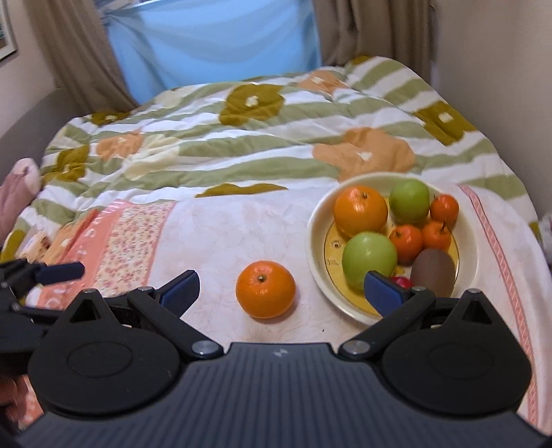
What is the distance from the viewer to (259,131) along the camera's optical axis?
785mm

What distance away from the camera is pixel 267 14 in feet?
3.46

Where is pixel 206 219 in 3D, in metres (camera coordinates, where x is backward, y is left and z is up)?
(-0.347, 0.101, -0.010)

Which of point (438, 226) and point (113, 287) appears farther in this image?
point (113, 287)

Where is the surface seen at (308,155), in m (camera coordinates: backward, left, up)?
(-0.672, -0.078, 0.151)

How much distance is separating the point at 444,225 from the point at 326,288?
0.14m

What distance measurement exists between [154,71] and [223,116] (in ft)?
2.63

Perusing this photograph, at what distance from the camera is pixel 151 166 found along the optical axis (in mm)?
770

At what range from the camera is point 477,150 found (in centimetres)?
54.5

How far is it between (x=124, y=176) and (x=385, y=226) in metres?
0.84

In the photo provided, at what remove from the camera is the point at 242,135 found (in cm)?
77.5

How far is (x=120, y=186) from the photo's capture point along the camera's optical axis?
2.494 feet

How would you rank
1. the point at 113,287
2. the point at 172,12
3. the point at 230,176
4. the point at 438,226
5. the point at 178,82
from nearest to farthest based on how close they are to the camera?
the point at 438,226 < the point at 113,287 < the point at 230,176 < the point at 172,12 < the point at 178,82

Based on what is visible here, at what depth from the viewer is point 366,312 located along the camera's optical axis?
0.22 meters

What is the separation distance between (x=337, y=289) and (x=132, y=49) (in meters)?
1.61

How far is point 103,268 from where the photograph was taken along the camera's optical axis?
0.31 metres

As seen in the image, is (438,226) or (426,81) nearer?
(438,226)

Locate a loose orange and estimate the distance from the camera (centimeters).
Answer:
[265, 288], 22.5 centimeters
